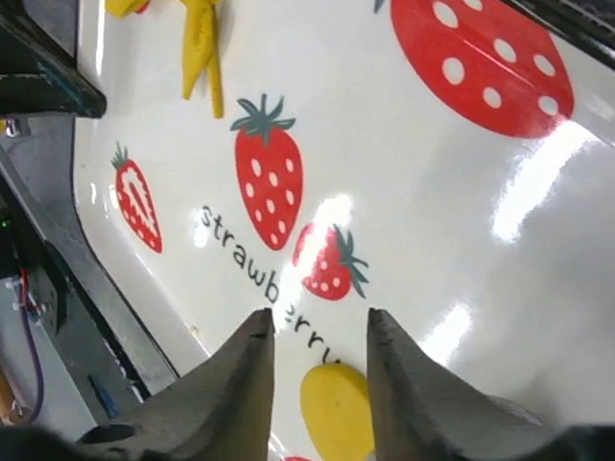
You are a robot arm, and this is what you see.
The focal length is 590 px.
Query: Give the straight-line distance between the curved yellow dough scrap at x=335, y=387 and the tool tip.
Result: About 3.9 inches.
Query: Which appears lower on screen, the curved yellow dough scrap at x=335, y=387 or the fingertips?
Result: The curved yellow dough scrap at x=335, y=387.
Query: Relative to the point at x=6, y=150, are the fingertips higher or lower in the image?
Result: Lower.
